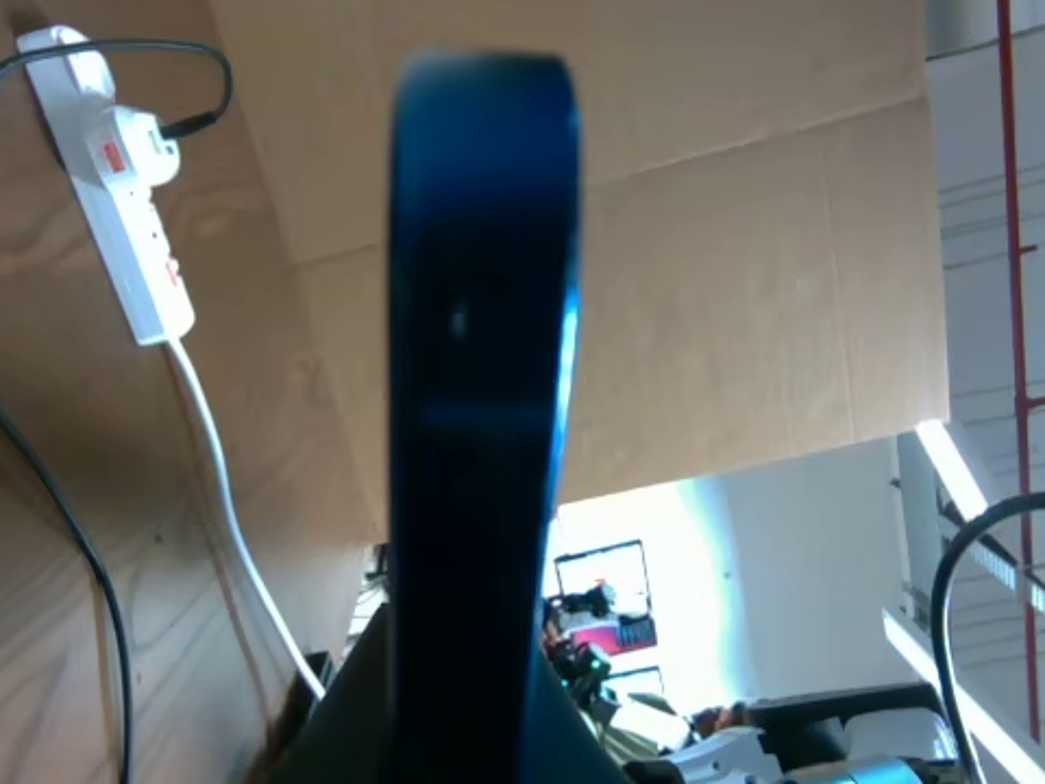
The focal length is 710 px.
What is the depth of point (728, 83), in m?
0.807
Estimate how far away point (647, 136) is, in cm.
83.2
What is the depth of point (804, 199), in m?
0.837
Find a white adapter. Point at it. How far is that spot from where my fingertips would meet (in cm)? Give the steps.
Where the fingertips would meet: at (447, 641), depth ≈ 9.5 cm
White adapter: at (123, 160), depth ≈ 43.8 cm
Forward = object depth - fingertip depth = 43.8 - 9.5 = 34.3 cm
Right of the fingertips ≈ -20.5 cm
Down from the fingertips ≈ -17.8 cm
Total distance = √(forward² + right² + down²) = √(34.3² + (-20.5)² + (-17.8)²) = 43.7 cm
